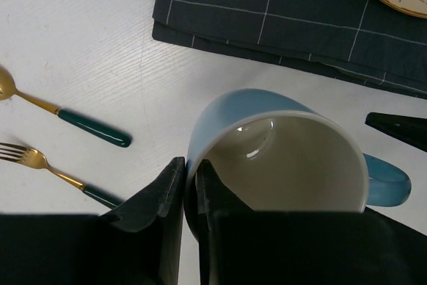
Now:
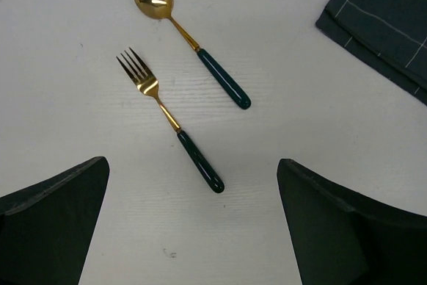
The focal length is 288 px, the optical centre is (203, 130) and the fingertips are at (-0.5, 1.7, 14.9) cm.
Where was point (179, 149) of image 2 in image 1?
[92, 201]
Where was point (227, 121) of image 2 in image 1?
[120, 160]
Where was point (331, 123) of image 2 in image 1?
[213, 123]
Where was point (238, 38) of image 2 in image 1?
[89, 83]
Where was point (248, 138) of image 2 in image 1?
[146, 167]
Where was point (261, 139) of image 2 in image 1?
[157, 163]
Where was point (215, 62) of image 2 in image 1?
[79, 116]
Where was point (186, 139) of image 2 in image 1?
[92, 192]
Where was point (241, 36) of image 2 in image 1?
[90, 80]
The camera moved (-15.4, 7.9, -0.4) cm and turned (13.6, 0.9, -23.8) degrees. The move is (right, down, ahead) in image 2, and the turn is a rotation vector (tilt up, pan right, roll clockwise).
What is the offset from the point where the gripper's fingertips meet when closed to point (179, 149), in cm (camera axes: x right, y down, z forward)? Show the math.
In image 1: (92, 201)
Lens distortion: small
Without the rotation = (92, 201) rotated by (-13.6, -0.9, 23.8) degrees = (43, 220)
Parallax in x = 43 − 179 = -136 px
Pixels from centre = 43 − 203 = -160 px
Depth = (focal length × move right − pixels from centre × move ahead) ÷ parallax = (288 × (-15.4) − (-160) × (-0.4)) ÷ (-136) = (-4435.2 − 64) ÷ (-136) = -4499.2 ÷ (-136) = 33.1 cm
Right of the camera = (x − centre x) × depth ÷ focal length = (179 − 203) × 33.1 ÷ 288 = -2.8 cm
Down from the camera = (y − centre y) × depth ÷ focal length = (149 − 130) × 33.1 ÷ 288 = 2.2 cm
Offset = (right, down, depth) − fingertips = (-2.8, 2.2, 33.1) − (-0.5, 1.7, 14.9) = (-2.3, 0.5, 18.2) cm
Between the fingers? no
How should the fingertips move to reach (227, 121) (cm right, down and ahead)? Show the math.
In image 1: (120, 160)
Lens distortion: small
Without the rotation = (120, 160) rotated by (-13.6, -0.9, 23.8) degrees = (92, 191)
Parallax in x = 92 − 227 = -135 px
Pixels from centre = 92 − 203 = -111 px
Depth = (focal length × move right − pixels from centre × move ahead) ÷ parallax = (288 × (-15.4) − (-111) × (-0.4)) ÷ (-135) = (-4435.2 − 44.4) ÷ (-135) = -4479.6 ÷ (-135) = 33.2 cm
Right of the camera = (x − centre x) × depth ÷ focal length = (227 − 203) × 33.2 ÷ 288 = 2.8 cm
Down from the camera = (y − centre y) × depth ÷ focal length = (121 − 130) × 33.2 ÷ 288 = -1.0 cm
Offset = (right, down, depth) − fingertips = (2.8, -1.0, 33.2) − (-0.5, 1.7, 14.9) = (3.3, -2.7, 18.3) cm
Between the fingers? no
